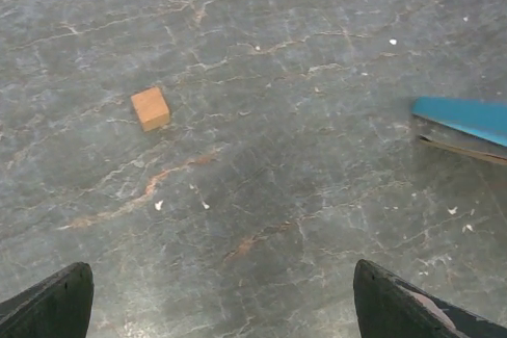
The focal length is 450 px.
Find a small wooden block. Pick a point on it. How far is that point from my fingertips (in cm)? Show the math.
Where the fingertips would meet: pixel (221, 271), depth: about 14.9 cm
Small wooden block: pixel (151, 108), depth: about 44.1 cm
Ahead = object depth - fingertip depth = 44.1 - 14.9 = 29.2 cm
Right of the fingertips: about -7.3 cm
Down from the fingertips: about -12.3 cm
Straight-line distance = sqrt(ahead^2 + right^2 + down^2) = sqrt(29.2^2 + (-7.3)^2 + (-12.3)^2) = 32.5 cm
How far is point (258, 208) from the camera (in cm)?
46.6
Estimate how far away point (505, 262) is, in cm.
47.9
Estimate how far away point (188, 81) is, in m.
0.481
